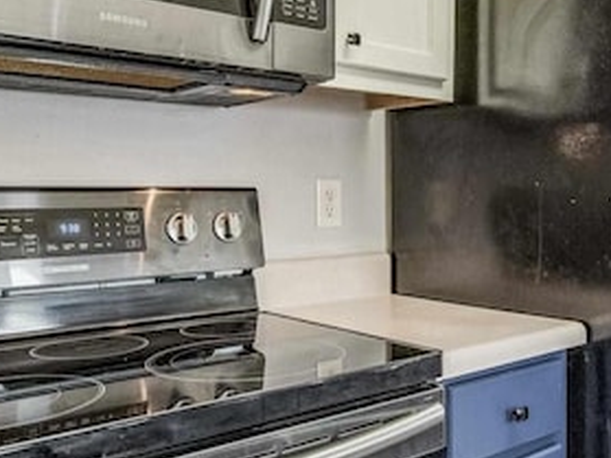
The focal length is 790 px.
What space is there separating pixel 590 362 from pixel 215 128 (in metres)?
0.95

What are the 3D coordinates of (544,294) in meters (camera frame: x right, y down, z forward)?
(0.51, 0.14, 1.62)

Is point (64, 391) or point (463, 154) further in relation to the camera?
point (463, 154)

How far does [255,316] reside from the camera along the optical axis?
1.73 metres

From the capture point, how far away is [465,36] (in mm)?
1797

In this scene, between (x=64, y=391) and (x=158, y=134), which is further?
(x=158, y=134)

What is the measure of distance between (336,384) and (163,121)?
2.63 feet

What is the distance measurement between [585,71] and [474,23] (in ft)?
1.19

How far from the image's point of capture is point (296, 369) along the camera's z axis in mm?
1223

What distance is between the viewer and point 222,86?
1505 millimetres

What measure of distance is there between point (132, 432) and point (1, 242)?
0.66m

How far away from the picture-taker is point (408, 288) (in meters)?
1.97

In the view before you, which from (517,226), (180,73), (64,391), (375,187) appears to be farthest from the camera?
(375,187)

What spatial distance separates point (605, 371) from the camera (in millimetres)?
1495

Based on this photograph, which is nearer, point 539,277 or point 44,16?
point 44,16

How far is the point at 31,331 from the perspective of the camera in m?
1.52

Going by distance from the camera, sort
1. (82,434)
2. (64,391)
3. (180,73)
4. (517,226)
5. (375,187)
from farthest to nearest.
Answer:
(375,187) > (517,226) > (180,73) > (64,391) > (82,434)

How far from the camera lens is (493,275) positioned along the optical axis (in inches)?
68.4

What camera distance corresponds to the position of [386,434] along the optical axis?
3.93 feet

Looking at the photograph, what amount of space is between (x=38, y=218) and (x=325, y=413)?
702mm

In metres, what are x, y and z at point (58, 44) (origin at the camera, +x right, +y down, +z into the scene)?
(-0.36, -0.28, 1.26)

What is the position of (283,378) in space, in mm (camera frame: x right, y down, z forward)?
(-27, 214, 1170)

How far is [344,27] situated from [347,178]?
0.50m
